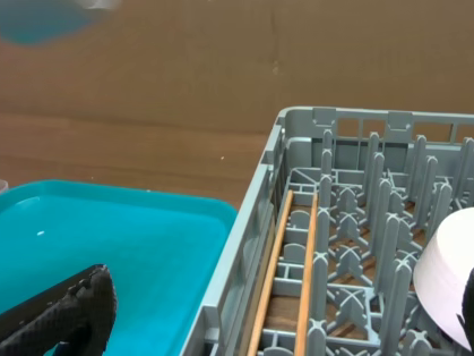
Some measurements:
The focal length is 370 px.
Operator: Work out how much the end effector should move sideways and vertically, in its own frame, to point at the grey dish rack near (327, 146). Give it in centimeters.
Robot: The alignment correction needed for the grey dish rack near (327, 146) in the gripper's frame is 5.0 cm to the right and 12.3 cm down.
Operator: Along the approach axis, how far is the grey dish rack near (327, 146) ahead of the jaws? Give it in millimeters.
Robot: The fingertips would draw level with the grey dish rack near (327, 146) after a forward move of 367 mm.
